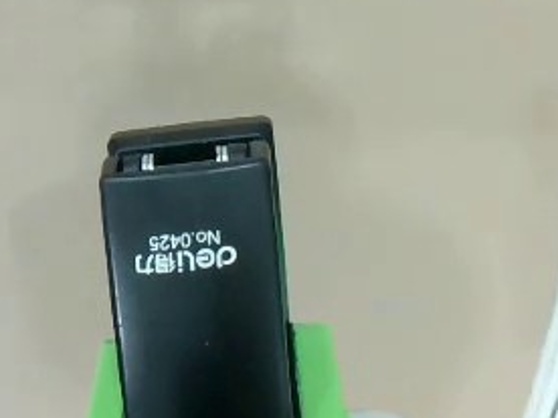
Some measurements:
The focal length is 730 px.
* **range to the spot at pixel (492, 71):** 32.0cm
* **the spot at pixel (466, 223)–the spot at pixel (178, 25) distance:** 15.9cm
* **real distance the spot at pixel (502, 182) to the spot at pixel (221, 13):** 15.1cm
